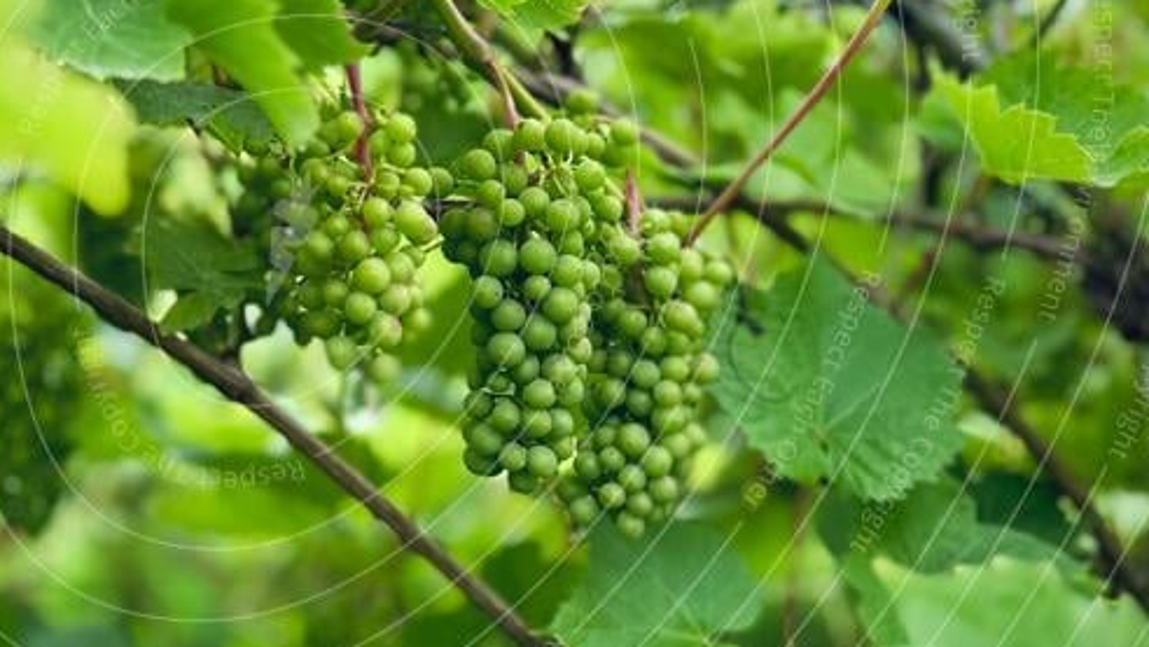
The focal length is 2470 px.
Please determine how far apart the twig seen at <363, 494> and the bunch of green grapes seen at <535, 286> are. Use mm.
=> 90 mm
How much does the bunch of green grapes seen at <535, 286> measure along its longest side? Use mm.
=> 109 mm
